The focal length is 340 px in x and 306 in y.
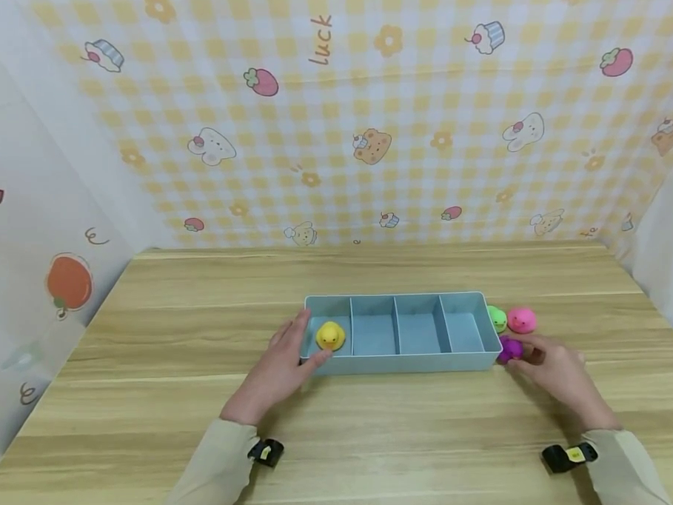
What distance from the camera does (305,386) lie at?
51.8 centimetres

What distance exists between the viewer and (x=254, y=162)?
0.590m

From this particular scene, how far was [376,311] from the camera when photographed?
0.591 metres

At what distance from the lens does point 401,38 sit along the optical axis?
45.4 cm

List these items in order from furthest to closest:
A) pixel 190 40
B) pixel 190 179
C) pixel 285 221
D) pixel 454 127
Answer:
pixel 285 221, pixel 190 179, pixel 454 127, pixel 190 40

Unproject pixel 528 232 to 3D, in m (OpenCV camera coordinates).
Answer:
(0.409, -0.046, 0.701)

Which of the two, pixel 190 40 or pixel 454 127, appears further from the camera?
pixel 454 127

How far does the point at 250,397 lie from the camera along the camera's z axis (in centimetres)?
42.5

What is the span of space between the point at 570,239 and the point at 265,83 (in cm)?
68.5

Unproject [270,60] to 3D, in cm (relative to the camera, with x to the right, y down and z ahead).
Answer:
(-8.7, -28.3, 46.2)

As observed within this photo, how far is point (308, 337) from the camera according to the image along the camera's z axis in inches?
22.62

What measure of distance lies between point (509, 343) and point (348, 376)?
251 mm

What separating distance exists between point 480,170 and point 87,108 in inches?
24.49

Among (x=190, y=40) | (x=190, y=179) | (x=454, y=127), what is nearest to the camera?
(x=190, y=40)

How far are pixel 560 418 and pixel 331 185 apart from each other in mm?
527

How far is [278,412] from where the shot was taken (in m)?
0.492

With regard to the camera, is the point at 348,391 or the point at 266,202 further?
the point at 266,202

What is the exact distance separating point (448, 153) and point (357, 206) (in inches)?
7.72

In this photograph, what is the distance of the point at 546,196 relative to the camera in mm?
632

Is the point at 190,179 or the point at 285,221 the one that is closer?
the point at 190,179

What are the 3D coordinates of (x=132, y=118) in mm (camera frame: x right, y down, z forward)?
(-303, -221, 541)

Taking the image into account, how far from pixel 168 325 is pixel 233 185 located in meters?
0.289

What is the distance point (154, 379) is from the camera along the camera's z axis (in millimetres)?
547
